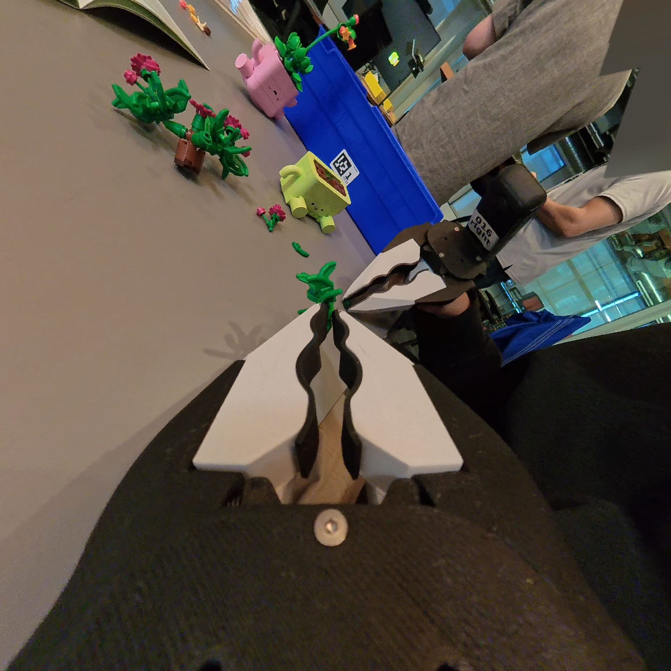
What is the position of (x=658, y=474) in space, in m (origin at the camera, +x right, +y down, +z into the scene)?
(0.198, 0.085, 0.172)

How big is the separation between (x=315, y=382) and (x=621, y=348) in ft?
0.91

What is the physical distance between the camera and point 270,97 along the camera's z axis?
33.5 cm

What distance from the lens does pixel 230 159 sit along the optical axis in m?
0.20

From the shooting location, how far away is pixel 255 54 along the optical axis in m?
0.31

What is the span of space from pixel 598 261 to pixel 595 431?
259.61 inches

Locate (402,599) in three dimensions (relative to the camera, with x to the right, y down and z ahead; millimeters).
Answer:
(10, 40, 42)

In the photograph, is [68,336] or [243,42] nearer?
[68,336]

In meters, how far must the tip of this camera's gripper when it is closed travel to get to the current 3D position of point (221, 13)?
0.55

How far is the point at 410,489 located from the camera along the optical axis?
5.9 cm

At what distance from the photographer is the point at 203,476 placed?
6.2cm

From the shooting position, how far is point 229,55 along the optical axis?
358mm

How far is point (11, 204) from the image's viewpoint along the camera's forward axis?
10.6cm

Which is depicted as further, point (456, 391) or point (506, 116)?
point (506, 116)

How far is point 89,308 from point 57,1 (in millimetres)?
215

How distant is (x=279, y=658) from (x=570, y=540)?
0.710 ft

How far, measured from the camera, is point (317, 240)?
0.30 m

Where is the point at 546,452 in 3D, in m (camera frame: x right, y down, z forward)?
(0.164, 0.091, 0.220)

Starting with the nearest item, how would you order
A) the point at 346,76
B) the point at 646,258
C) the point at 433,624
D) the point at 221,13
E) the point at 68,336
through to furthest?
the point at 433,624, the point at 68,336, the point at 346,76, the point at 221,13, the point at 646,258

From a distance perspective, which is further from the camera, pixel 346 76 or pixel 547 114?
pixel 547 114

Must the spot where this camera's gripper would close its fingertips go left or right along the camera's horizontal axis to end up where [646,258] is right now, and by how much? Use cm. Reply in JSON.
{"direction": "right", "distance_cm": 476.8}

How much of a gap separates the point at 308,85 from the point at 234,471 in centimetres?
49.5

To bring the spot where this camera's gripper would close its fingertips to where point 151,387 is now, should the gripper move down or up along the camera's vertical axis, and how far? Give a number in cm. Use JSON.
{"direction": "down", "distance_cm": 3.5}

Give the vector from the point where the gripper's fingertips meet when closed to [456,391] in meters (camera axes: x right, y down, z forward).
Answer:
(0.159, 0.088, 0.217)

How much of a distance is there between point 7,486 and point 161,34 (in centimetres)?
36.0

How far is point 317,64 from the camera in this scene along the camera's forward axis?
37.2 centimetres

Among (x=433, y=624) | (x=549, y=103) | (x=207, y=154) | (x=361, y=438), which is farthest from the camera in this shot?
(x=549, y=103)
